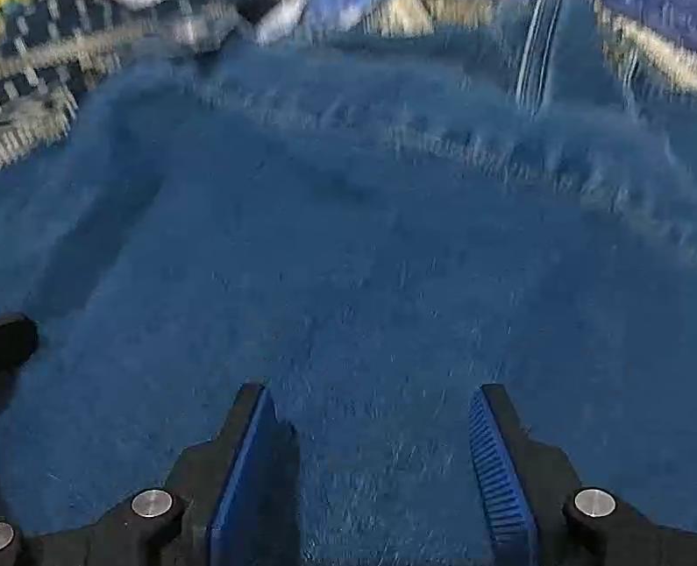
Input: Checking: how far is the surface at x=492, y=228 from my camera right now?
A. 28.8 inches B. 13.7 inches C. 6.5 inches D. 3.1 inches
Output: C.
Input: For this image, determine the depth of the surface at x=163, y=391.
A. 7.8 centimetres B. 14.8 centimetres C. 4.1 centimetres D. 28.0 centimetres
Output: B.
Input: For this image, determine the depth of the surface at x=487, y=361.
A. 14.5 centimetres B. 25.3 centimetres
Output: A.
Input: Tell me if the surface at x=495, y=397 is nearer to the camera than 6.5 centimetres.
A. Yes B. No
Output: B.
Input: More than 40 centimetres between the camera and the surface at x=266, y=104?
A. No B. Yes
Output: A.
